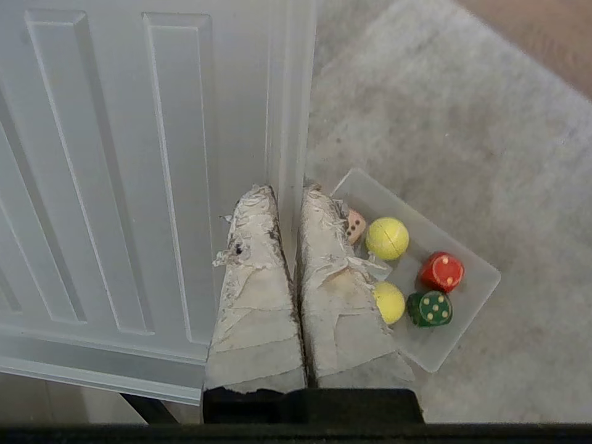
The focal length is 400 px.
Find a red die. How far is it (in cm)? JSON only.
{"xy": [440, 273], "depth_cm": 57.5}
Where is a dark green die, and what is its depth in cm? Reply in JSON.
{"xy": [430, 309], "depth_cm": 56.2}
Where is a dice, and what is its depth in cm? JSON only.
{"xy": [358, 224], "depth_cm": 59.5}
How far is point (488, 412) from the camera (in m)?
0.575
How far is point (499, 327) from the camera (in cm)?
60.5
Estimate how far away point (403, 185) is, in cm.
66.4
